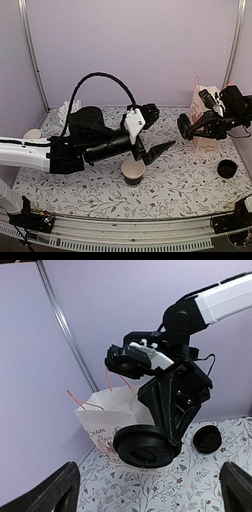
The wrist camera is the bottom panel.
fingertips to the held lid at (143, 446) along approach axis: 7.5cm.
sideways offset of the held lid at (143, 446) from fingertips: Left by 0.7cm.
